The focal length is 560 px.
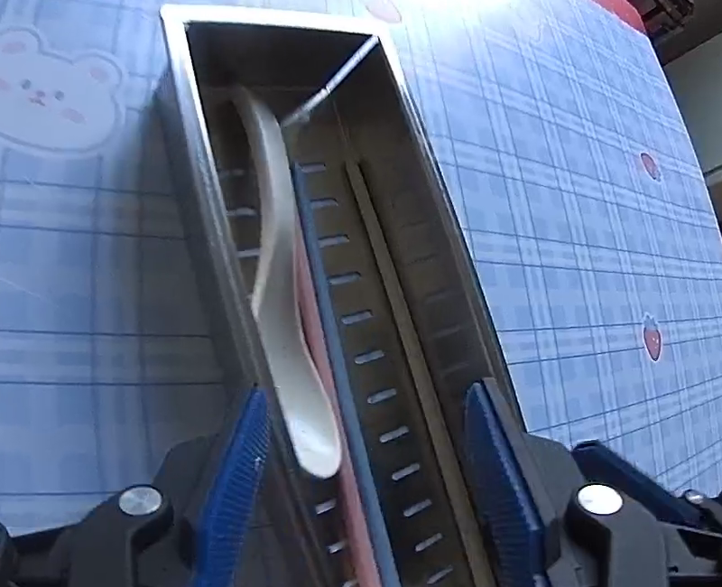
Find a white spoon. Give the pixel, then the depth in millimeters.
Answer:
(278, 241), 190 millimeters

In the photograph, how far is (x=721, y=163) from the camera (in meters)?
1.47

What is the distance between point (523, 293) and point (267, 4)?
19.2 centimetres

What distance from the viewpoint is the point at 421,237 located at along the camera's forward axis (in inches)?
8.06

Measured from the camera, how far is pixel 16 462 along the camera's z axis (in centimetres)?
13.9

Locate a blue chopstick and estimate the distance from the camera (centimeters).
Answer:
(331, 330), 20.8 centimeters

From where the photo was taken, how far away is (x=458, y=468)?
21.5 cm

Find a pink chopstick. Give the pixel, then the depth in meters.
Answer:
(362, 554), 0.186 meters

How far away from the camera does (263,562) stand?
0.564ft

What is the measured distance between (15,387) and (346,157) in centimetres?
15.6

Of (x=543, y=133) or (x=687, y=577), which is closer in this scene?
(x=687, y=577)

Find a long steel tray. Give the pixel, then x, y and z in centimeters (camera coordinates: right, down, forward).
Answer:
[413,404], at (2.1, 4.4, 21.8)

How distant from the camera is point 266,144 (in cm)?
19.6

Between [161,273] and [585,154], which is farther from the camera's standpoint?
[585,154]

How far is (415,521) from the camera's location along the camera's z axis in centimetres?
20.5

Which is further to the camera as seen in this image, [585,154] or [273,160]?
[585,154]

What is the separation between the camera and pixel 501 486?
91 mm

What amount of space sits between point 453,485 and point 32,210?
0.615 ft

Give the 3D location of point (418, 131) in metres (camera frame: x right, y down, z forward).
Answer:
(0.021, -0.060, 0.202)

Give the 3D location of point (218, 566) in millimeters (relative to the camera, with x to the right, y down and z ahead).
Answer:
(-22, 42, 76)

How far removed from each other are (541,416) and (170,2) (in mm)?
259
